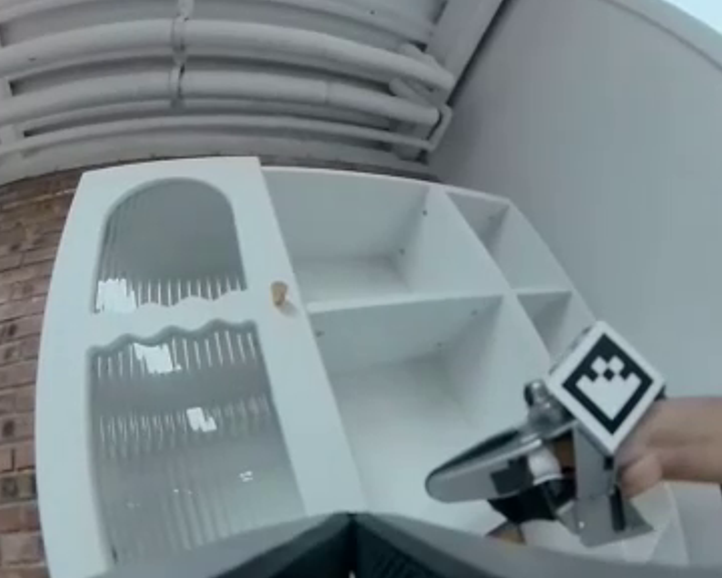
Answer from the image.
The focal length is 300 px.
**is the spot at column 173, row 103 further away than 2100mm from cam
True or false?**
false

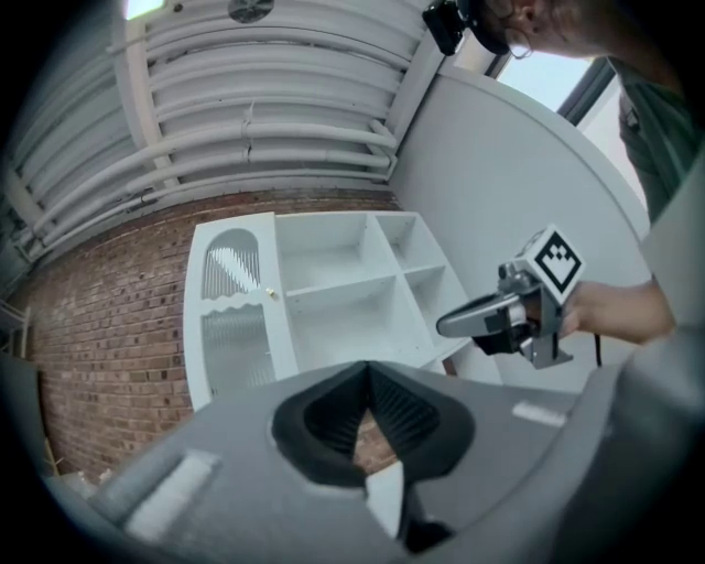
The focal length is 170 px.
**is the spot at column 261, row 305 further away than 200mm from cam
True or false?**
true

